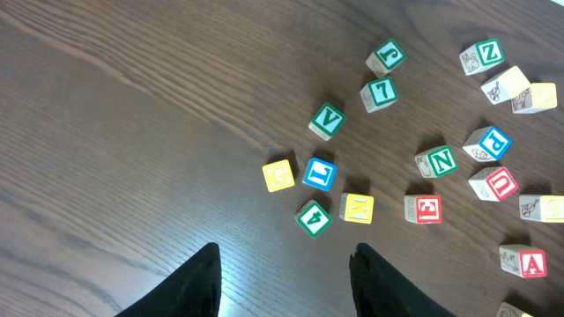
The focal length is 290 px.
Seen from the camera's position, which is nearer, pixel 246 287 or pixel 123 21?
pixel 246 287

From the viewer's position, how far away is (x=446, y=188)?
1.157 ft

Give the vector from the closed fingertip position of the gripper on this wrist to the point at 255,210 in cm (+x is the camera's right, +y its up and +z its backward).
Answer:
(-3.4, -2.8, -24.9)

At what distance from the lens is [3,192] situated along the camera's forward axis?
1.106ft

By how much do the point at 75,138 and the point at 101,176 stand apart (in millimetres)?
57

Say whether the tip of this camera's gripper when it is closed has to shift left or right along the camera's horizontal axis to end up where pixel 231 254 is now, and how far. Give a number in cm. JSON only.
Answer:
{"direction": "left", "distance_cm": 6.2}

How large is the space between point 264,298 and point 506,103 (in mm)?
389

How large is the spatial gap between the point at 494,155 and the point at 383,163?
0.123 m

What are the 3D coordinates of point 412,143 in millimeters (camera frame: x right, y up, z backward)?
(161, 20, -356)

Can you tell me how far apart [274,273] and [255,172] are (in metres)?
0.122

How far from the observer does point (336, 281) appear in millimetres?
340

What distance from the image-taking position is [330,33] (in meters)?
0.365

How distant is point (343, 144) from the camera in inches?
13.91

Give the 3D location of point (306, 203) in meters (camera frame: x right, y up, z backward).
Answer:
(0.027, -0.054, -0.346)

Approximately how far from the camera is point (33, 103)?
347 millimetres

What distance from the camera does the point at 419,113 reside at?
0.360 m

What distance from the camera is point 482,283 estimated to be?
34.5 centimetres

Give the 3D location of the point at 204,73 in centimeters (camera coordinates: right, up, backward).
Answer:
(-9.9, 10.6, -35.6)

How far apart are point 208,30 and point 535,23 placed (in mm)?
427

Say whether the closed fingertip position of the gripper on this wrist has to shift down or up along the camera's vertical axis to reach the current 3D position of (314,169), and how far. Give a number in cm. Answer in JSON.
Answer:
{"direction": "up", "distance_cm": 2.2}

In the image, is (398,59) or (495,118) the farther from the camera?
(495,118)

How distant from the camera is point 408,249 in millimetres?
345

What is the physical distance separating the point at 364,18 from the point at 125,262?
42.2 centimetres

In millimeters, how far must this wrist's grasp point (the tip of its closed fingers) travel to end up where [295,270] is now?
264
